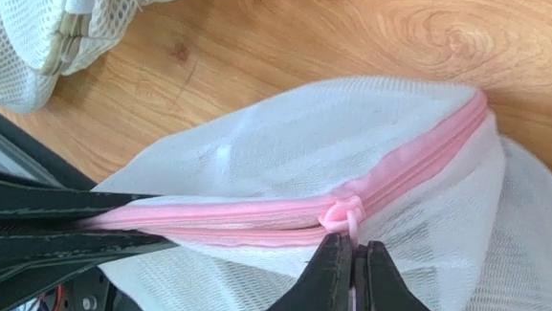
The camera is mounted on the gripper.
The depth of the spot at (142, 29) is 0.441 m.
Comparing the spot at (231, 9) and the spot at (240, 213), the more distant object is the spot at (231, 9).
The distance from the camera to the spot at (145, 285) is 0.209 m.
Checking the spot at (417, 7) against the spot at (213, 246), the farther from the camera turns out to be the spot at (417, 7).
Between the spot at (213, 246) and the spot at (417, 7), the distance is 0.166 m.
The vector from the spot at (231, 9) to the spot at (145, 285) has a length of 0.210 m.
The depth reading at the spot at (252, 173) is 0.178 m.
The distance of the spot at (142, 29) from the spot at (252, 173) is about 0.290 m.
